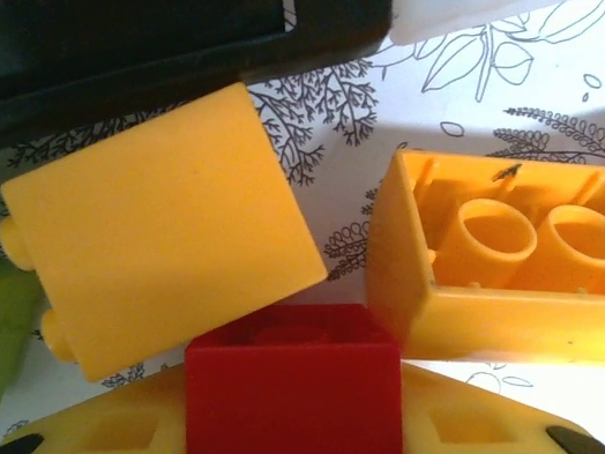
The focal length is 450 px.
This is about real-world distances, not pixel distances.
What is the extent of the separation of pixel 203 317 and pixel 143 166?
0.076 ft

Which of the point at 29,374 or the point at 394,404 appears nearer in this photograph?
the point at 394,404

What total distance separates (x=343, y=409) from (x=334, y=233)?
0.141ft

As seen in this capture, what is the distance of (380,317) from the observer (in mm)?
84

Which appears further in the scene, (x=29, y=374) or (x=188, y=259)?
(x=29, y=374)

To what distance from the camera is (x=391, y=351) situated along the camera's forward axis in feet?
0.208

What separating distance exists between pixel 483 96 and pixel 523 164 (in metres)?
0.024

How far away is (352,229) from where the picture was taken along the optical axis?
9.9 centimetres

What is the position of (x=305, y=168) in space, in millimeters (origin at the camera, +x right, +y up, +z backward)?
(1, 13, -98)

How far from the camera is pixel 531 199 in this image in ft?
0.291

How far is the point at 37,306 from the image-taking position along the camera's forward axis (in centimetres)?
9.1

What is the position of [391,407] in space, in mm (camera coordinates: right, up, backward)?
(12, -25, -63)

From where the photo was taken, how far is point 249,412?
62mm

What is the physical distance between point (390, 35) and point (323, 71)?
2.8 centimetres

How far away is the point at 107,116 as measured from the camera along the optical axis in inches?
2.71

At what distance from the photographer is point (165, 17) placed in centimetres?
5.9

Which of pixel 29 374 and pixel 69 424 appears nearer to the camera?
pixel 69 424

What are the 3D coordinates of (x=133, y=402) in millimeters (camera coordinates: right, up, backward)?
(-28, -29, -73)

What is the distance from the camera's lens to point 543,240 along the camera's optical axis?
0.077m

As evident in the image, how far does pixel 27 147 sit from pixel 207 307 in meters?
0.060

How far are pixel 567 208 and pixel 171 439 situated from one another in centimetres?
7.4
